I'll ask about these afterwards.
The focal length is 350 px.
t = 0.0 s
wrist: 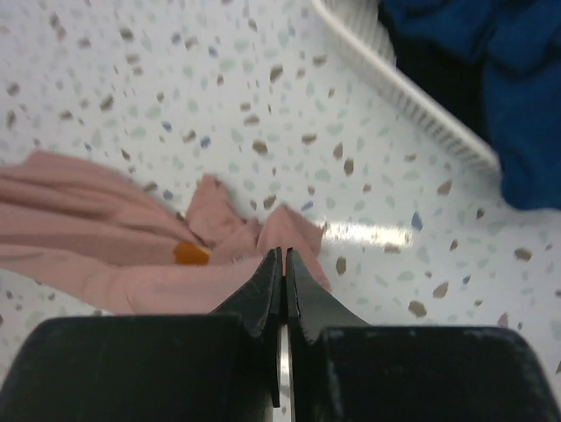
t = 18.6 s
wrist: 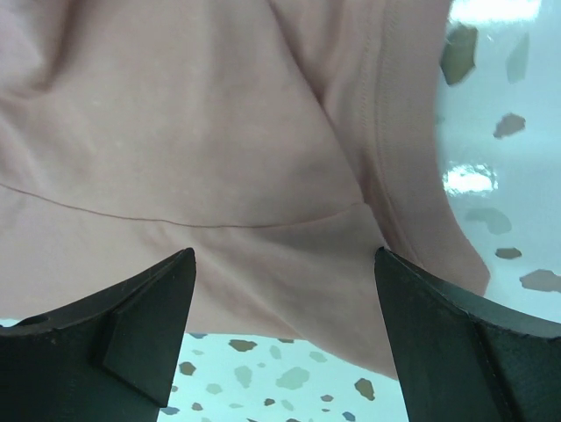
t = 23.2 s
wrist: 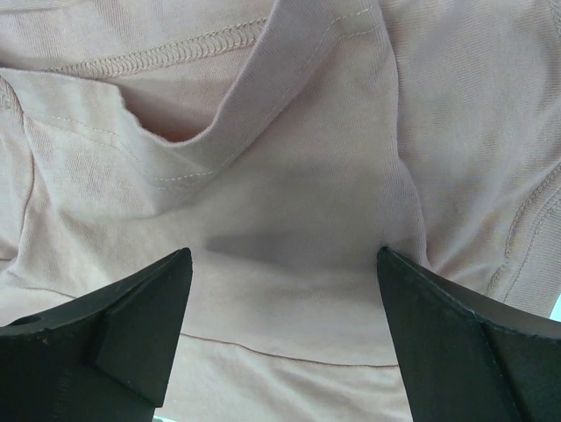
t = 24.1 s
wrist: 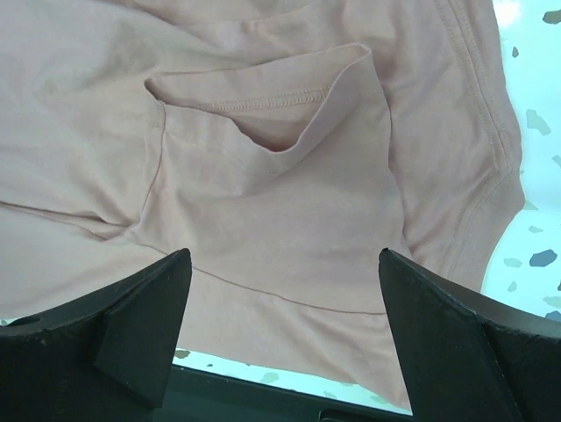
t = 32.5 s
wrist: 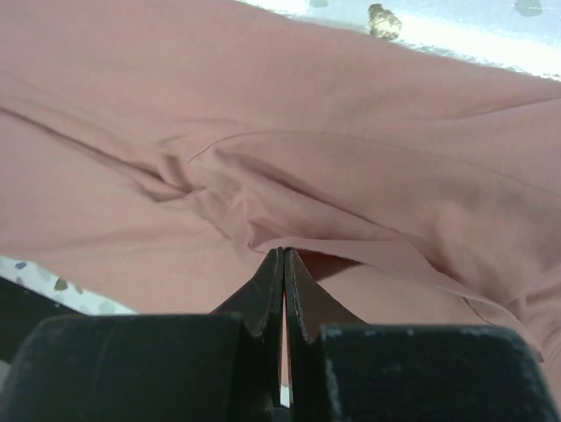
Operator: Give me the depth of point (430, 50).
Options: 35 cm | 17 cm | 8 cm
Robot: 17 cm
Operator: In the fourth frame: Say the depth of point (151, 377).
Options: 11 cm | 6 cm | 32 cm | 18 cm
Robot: 11 cm
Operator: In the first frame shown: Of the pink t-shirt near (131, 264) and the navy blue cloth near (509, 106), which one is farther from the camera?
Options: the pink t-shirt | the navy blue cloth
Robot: the pink t-shirt
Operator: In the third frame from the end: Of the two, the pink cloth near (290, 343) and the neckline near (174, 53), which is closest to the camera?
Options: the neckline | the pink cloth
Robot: the neckline
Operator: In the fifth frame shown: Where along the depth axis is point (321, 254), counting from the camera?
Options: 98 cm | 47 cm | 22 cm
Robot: 22 cm
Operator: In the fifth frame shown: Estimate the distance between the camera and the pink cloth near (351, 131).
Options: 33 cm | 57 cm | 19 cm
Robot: 19 cm
